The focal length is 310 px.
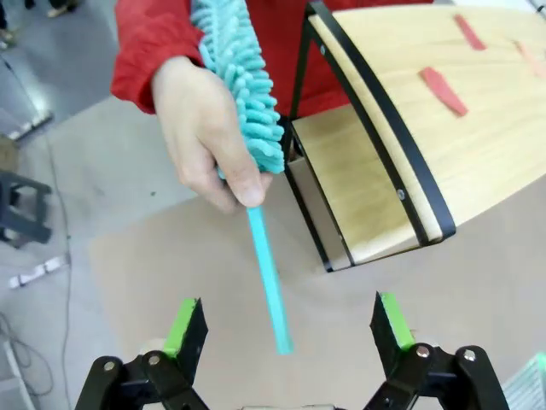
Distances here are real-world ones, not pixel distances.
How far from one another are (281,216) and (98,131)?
1547 mm

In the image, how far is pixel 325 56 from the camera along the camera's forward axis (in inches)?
8.75

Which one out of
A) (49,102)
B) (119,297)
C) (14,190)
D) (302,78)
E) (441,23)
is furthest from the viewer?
(49,102)

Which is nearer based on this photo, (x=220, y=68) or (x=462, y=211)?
(x=462, y=211)

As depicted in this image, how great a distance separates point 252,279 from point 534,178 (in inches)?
16.68

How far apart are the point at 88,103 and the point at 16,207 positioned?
31.26 inches

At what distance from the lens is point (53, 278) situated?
4.351 feet

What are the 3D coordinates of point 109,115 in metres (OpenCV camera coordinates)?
(-0.997, -0.562, 1.589)

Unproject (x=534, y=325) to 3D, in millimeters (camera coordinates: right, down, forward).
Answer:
(577, 259, 489)

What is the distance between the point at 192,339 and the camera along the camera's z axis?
117 millimetres

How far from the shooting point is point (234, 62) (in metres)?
0.22

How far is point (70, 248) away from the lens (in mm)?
1378

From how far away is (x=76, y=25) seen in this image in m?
1.83

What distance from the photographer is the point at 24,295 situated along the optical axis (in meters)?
1.28

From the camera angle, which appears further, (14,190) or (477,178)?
(14,190)

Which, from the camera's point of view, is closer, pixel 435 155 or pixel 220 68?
pixel 435 155

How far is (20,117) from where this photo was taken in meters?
1.59

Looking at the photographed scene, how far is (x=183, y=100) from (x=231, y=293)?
365 mm

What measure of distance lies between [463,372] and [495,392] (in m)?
0.01

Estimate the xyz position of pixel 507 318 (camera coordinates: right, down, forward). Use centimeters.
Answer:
(47.8, 22.4, 49.4)

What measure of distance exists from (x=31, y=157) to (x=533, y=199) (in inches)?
94.41

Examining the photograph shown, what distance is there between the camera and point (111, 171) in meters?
1.50

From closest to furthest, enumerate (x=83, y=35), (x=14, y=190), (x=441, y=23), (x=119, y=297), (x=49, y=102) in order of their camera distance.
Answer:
(x=441, y=23), (x=119, y=297), (x=14, y=190), (x=49, y=102), (x=83, y=35)
